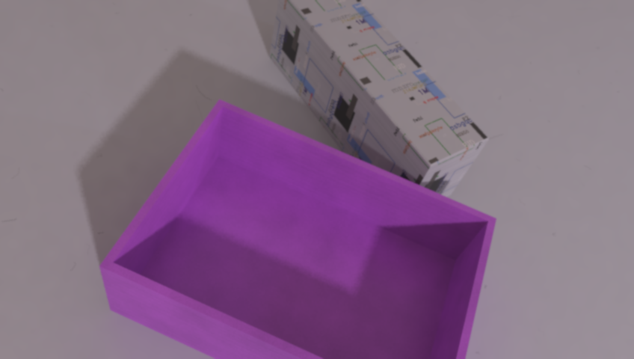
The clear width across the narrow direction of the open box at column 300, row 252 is 10.5 cm.
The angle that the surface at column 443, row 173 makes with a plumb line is 0 deg.
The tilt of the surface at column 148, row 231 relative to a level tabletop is 90 deg.
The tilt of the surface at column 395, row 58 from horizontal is 0 deg.
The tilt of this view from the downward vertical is 37 deg.
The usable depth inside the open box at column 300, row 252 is 4.5 cm.
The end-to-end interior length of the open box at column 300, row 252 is 15.5 cm.
